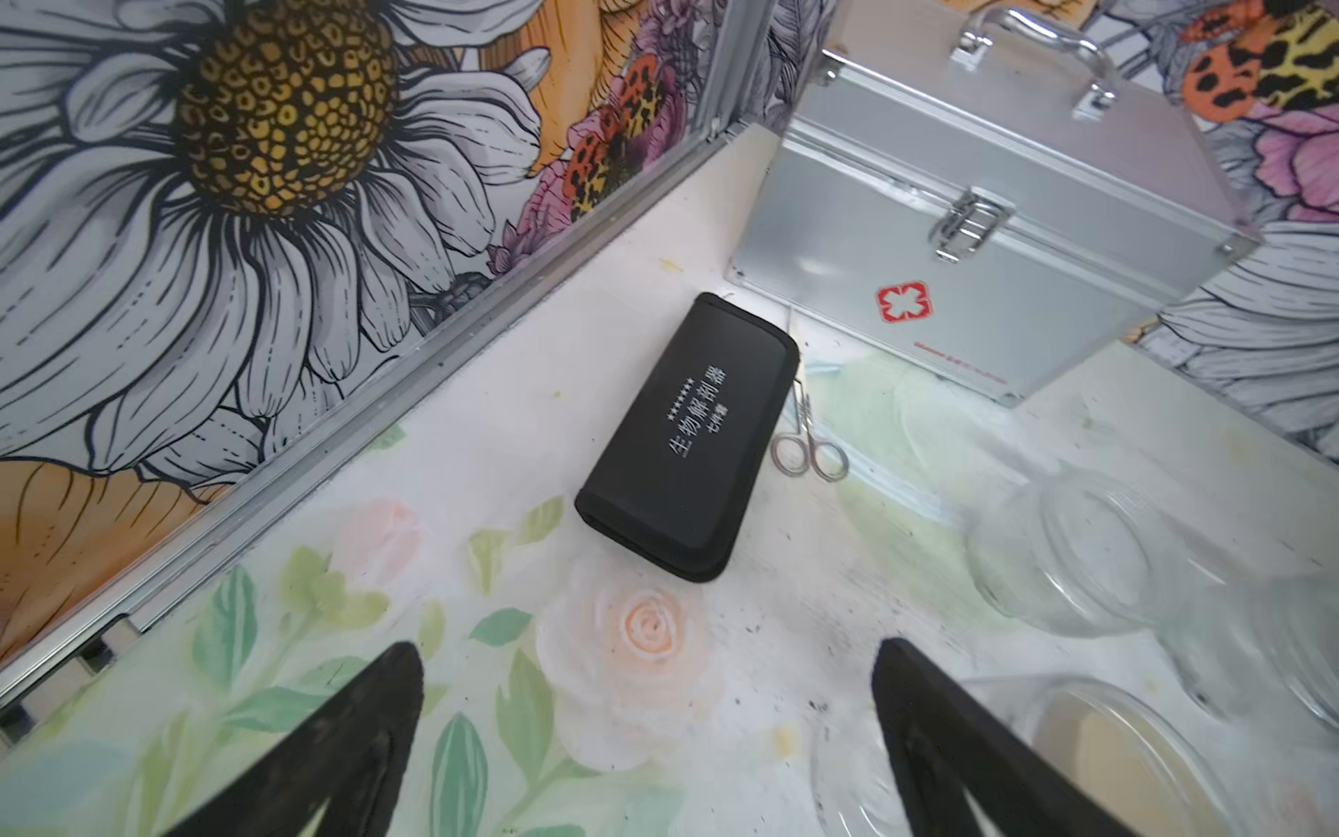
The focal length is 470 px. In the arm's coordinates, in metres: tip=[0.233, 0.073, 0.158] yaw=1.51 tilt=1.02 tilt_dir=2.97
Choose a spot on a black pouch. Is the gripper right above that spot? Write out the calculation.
Black pouch: at (662, 498)
Spot straight below the gripper: (600, 692)
Offset right in the image ≈ 0.027 m
Offset up in the image ≈ 0.085 m
Image right, in the arm's axes = (cos(yaw), sin(yaw)) = (cos(1.51), sin(1.51)) = (0.061, 0.998)
Image up, in the arm's axes = (-sin(yaw), cos(yaw)) = (-0.998, 0.061)
Move = offset right · image right + offset up · image up = 0.027 · (0.061, 0.998) + 0.085 · (-0.998, 0.061) = (-0.083, 0.032) m
Goal = tip + move = (0.233, 0.073) + (-0.083, 0.032) = (0.150, 0.105) m
Length of the move = √((-0.083)² + 0.032²) = 0.089 m
Lined up (within 0.02 m)? 0.089 ≥ 0.02, so no
